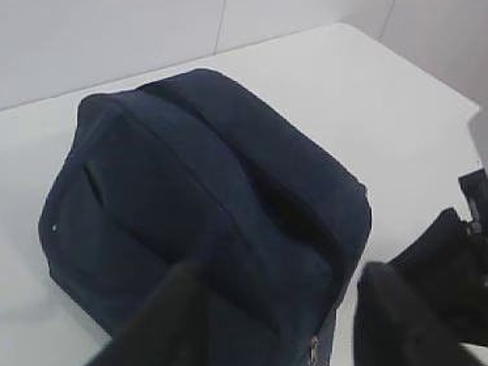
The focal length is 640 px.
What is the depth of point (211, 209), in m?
0.385
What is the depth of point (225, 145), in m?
0.428
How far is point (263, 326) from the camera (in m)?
0.393
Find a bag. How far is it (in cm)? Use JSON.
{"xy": [204, 188], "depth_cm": 38.7}
